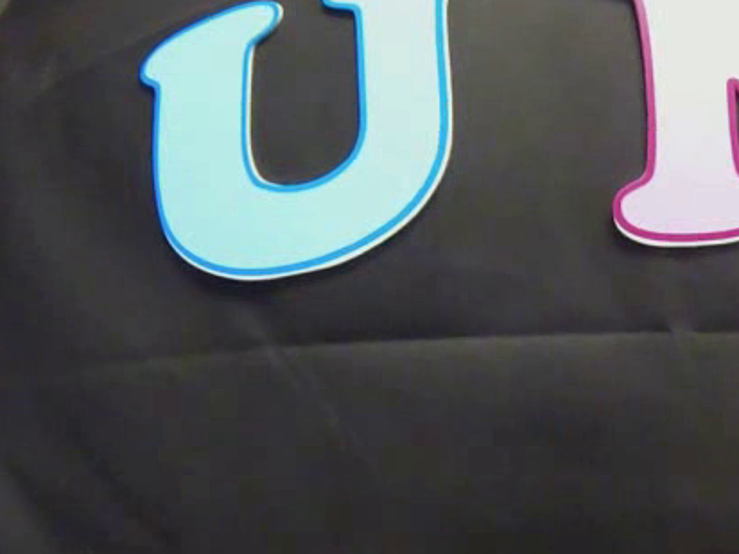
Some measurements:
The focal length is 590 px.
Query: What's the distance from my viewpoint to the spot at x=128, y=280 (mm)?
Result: About 534 mm
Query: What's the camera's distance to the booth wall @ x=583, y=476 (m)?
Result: About 0.377 m
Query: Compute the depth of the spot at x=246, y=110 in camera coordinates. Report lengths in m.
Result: About 0.483 m
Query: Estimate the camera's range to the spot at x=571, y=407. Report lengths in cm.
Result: About 38.2 cm
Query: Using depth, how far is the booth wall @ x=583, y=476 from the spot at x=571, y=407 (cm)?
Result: About 6.1 cm
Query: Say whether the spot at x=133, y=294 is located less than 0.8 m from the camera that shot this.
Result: Yes
